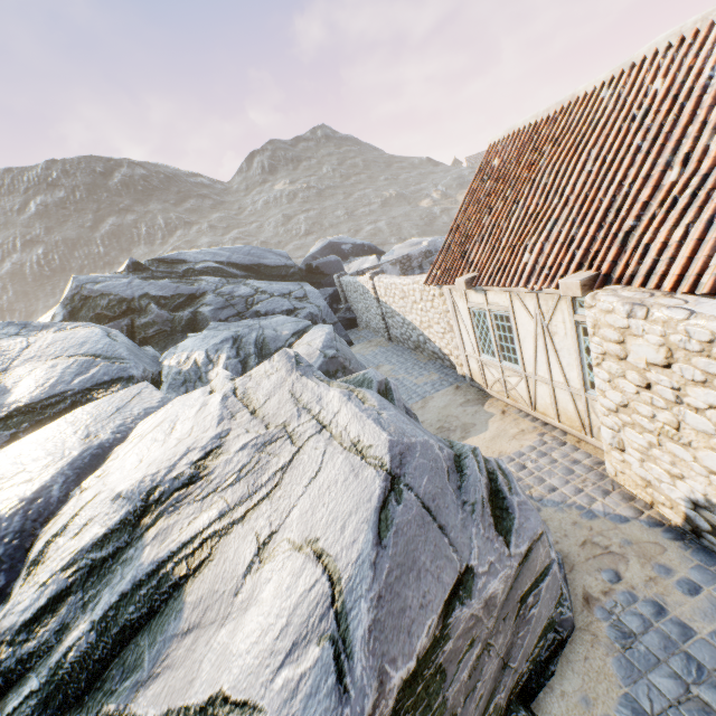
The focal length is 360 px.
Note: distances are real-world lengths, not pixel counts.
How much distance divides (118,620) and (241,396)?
2534mm

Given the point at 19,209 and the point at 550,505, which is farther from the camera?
the point at 19,209

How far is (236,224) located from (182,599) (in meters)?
86.1

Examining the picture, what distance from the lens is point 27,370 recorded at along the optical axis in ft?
29.1

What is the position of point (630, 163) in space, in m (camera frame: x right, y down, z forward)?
(4.13, -2.94, 5.42)

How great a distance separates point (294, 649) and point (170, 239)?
8705 cm

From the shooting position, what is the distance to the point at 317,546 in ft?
8.85

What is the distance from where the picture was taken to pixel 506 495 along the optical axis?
3248 mm

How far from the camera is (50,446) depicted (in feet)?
19.2

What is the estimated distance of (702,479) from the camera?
4.07 m

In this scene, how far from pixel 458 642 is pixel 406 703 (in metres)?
0.49

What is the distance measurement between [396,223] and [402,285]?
177ft

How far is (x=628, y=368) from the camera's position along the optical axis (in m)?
4.55

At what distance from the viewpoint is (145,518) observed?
11.6 ft

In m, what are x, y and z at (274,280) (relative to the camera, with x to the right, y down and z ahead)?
(-4.90, -4.57, 21.06)

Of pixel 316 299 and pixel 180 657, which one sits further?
pixel 316 299

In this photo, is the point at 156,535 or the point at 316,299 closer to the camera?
the point at 156,535

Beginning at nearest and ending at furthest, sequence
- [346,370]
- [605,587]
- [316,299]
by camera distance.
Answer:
[605,587], [346,370], [316,299]

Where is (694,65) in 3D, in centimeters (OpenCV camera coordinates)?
(482, -420, 514)

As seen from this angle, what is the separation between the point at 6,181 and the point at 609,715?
11540 cm

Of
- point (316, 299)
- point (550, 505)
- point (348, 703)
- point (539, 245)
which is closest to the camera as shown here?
point (348, 703)

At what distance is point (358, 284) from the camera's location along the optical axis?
18.0 m

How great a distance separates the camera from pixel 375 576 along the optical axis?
2322 millimetres
